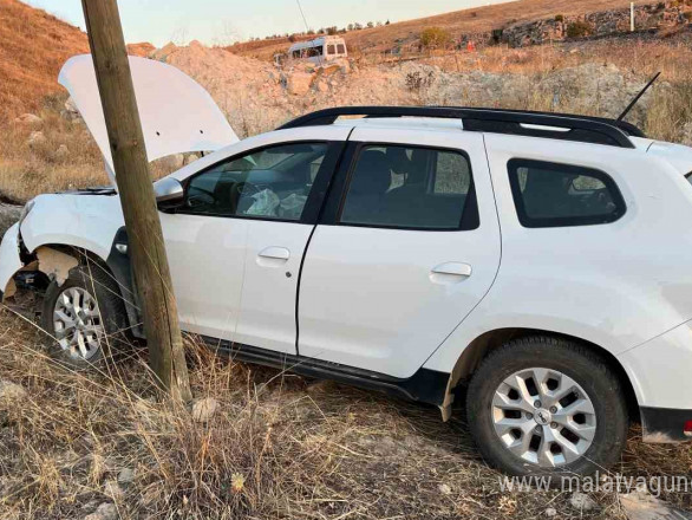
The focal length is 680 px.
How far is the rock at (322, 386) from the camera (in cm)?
414.1
